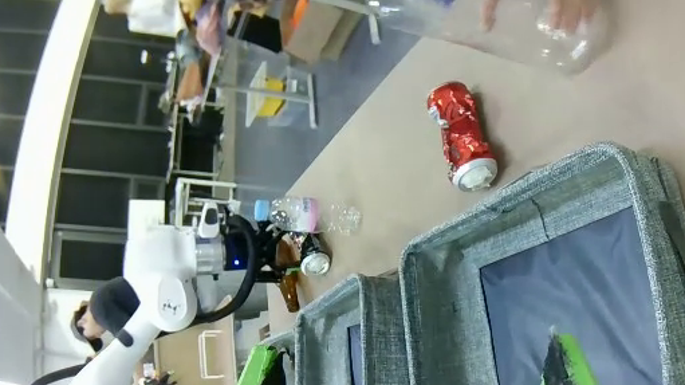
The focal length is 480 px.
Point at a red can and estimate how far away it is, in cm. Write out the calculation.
Location: (460, 136)
Opposite edges: (442, 143), (483, 129)
Size in the image = √((483 - 442)² + (143 - 129)²) = 43 px
Physical size ≈ 4.8 cm
Depth = focal length × physical size / size in the image = 480 × 4.8 / 43 = 53.6 cm
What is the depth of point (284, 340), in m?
0.930
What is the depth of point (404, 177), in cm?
68.6
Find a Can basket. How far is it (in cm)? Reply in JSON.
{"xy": [550, 192], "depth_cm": 39.3}
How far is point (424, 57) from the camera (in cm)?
65.7
